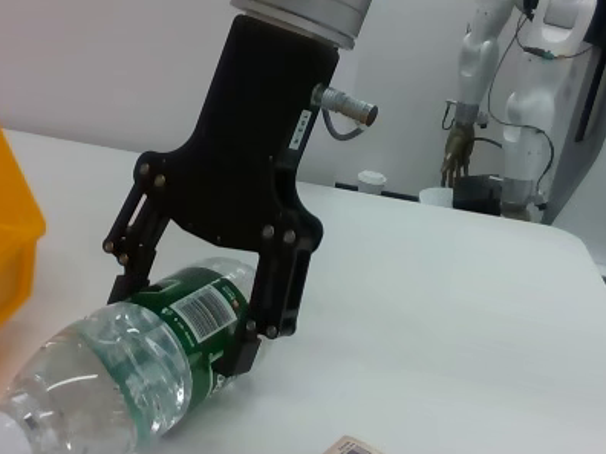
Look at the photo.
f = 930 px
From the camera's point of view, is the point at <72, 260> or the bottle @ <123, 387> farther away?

The point at <72, 260>.

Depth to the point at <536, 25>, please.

179.6 cm.

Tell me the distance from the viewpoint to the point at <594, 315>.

60.6 cm.

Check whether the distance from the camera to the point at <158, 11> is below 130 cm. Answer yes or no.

Yes.

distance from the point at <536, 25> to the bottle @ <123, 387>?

158.1 cm.

